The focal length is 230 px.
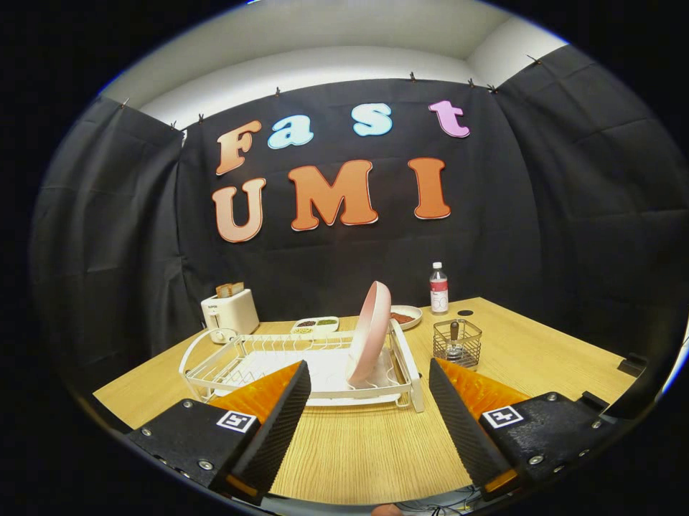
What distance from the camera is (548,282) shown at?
2.457 ft

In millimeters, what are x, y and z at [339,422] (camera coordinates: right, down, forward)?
(-14, 264, 252)

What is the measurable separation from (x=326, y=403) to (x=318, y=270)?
25.26 inches

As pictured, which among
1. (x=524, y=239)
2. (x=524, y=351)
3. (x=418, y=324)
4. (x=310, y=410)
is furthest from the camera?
(x=524, y=239)

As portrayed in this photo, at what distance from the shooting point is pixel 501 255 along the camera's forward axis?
2.706ft

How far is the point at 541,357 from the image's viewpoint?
11.52 inches

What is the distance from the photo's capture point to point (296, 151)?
2.914 feet

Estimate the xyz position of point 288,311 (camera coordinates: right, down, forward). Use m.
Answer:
(-0.229, 0.246, 0.913)

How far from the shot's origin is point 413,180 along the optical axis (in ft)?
2.833

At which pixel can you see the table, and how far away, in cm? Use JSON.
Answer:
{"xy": [546, 358], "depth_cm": 28.3}

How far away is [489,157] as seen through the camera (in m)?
0.820

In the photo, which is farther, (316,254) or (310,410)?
(316,254)

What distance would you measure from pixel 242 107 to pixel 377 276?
1200 millimetres

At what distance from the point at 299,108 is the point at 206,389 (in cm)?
122.1

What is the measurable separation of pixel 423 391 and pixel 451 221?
2.483 feet

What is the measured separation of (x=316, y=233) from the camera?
89.6cm

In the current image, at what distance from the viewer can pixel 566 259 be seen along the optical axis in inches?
25.52

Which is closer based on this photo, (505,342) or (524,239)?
(505,342)
